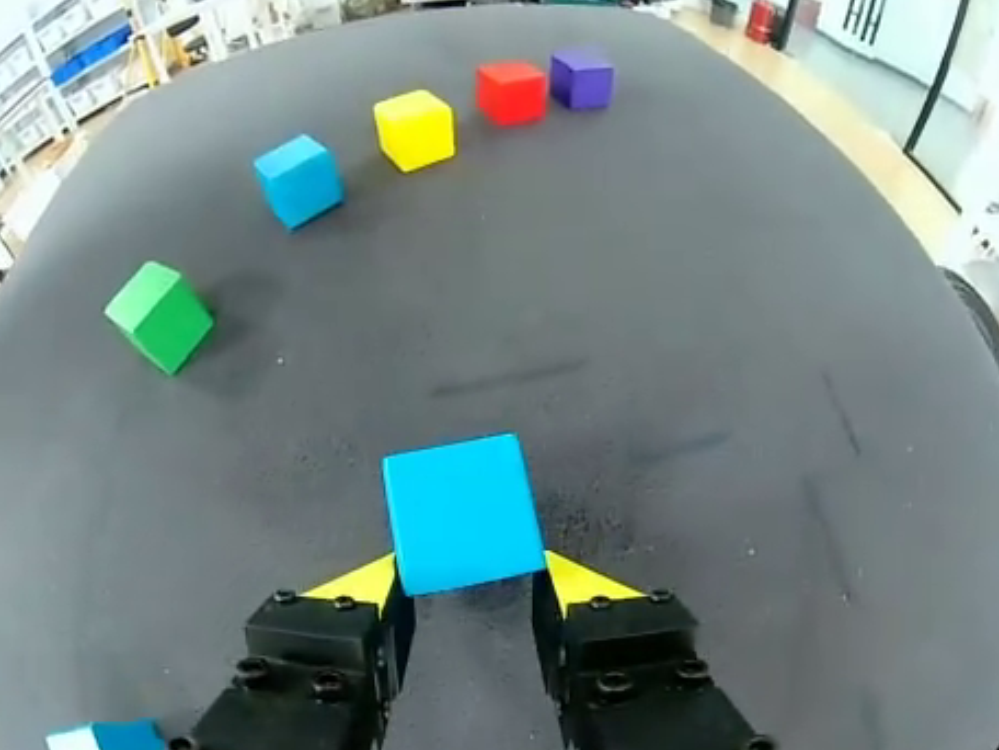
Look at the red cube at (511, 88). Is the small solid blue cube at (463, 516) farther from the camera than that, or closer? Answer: closer
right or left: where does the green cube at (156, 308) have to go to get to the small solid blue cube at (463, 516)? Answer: right
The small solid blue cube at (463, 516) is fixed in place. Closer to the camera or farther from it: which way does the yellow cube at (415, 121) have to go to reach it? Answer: closer
